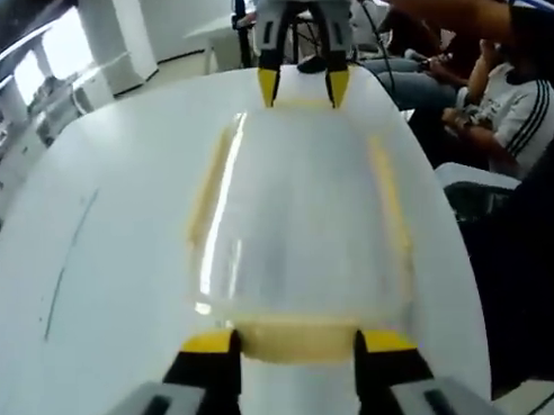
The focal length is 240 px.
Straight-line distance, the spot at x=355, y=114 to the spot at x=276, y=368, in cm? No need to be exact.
41cm.
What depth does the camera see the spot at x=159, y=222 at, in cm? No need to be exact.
29cm.
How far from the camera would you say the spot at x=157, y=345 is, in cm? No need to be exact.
19cm.
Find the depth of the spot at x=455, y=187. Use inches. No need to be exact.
15in.
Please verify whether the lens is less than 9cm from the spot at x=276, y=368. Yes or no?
No.
